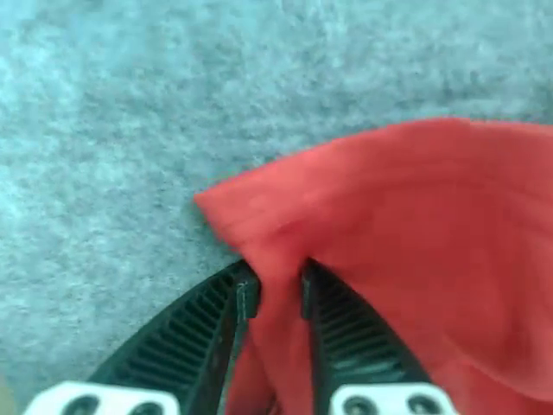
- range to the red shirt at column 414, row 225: 11 centimeters
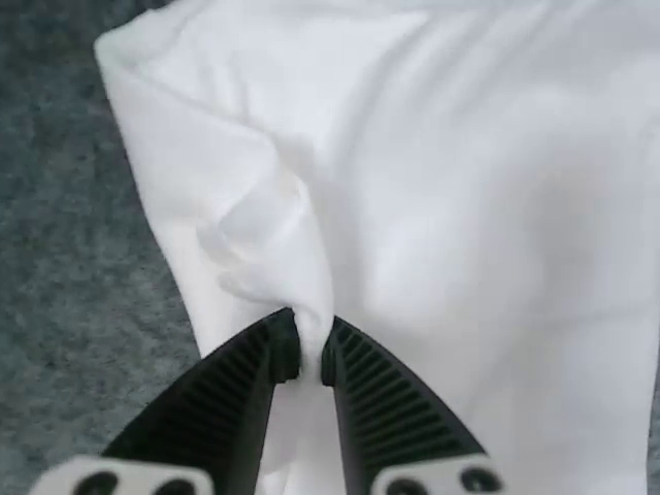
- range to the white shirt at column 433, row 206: 13 centimeters
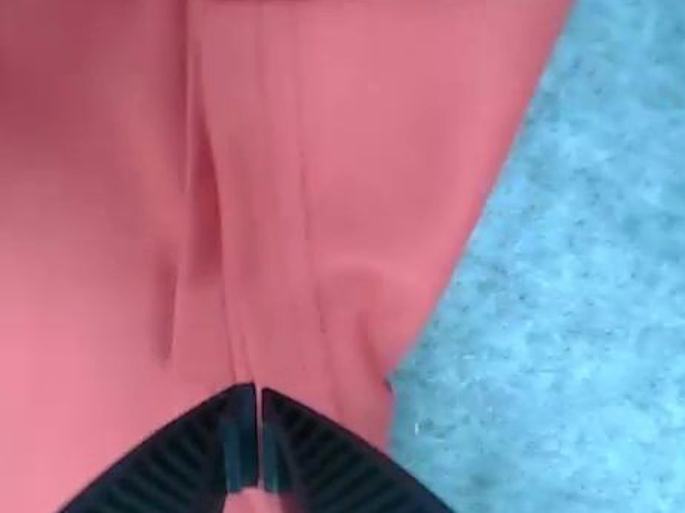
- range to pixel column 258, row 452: 12 centimeters
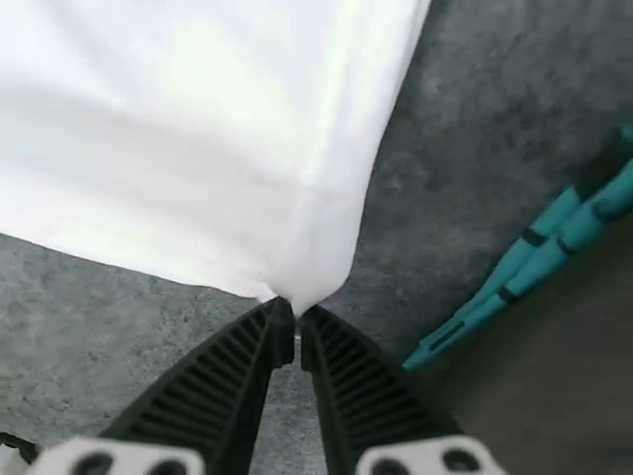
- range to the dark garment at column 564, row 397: 15 centimeters
